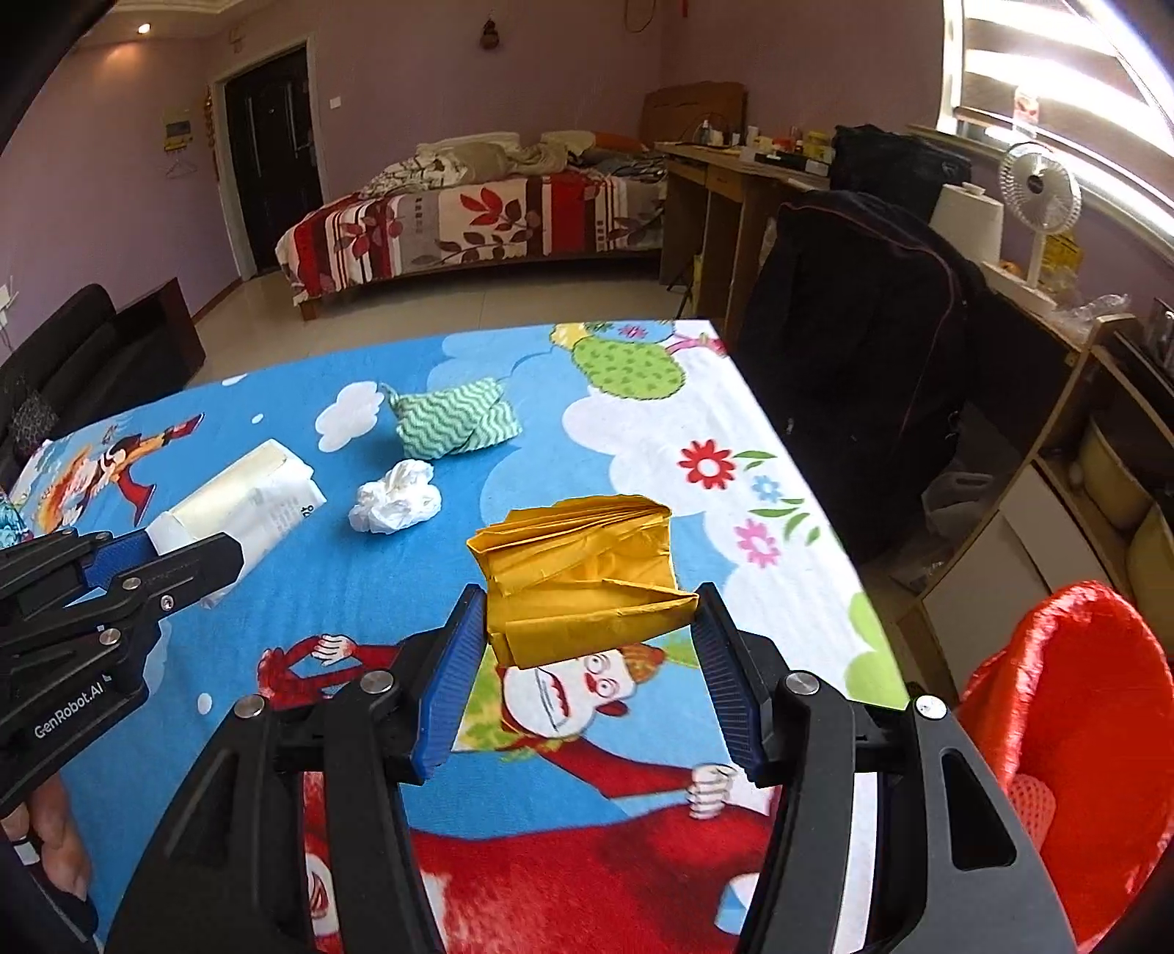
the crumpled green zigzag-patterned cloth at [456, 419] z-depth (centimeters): 26.2
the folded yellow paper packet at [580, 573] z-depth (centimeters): 11.3
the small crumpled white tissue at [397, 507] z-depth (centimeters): 21.8
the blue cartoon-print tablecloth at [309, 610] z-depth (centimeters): 19.7
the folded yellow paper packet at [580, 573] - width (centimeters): 4.8
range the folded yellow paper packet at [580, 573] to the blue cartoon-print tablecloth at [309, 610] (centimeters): 17.4
